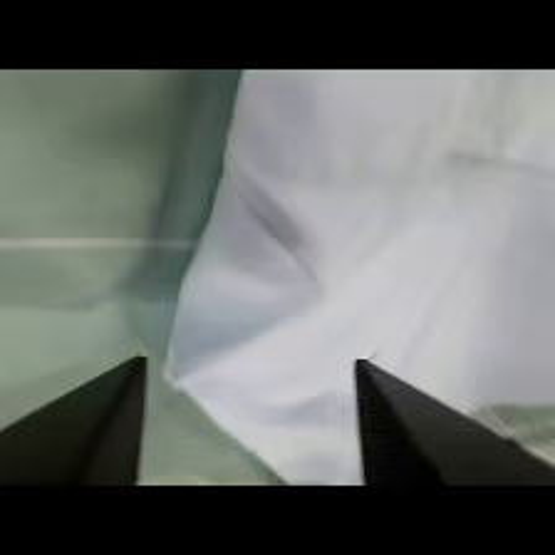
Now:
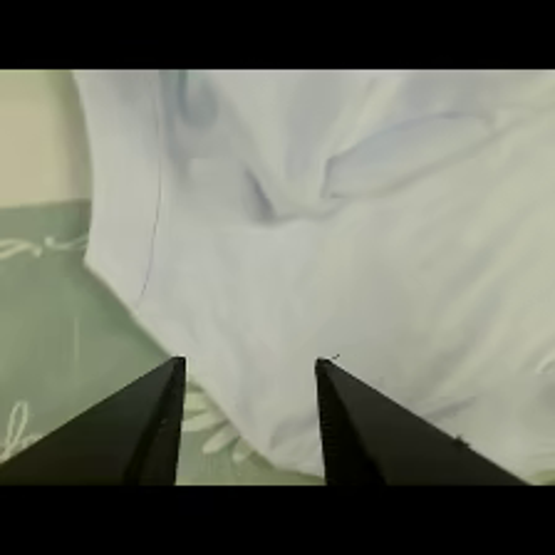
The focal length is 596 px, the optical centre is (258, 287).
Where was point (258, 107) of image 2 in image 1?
out of view
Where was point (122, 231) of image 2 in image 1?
out of view
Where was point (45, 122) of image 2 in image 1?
out of view
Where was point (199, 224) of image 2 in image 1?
out of view
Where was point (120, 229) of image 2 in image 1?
out of view
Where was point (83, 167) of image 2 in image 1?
out of view
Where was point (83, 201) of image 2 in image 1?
out of view
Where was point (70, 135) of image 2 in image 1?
out of view
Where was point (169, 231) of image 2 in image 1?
out of view
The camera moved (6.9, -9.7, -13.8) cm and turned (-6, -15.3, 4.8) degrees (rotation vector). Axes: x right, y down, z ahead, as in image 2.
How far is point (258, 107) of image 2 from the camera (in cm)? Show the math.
Match in image 1: out of view, so can't triangulate
Depth: about 22.2 cm
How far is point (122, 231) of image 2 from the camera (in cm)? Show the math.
Match in image 1: out of view, so can't triangulate
Depth: about 23.9 cm
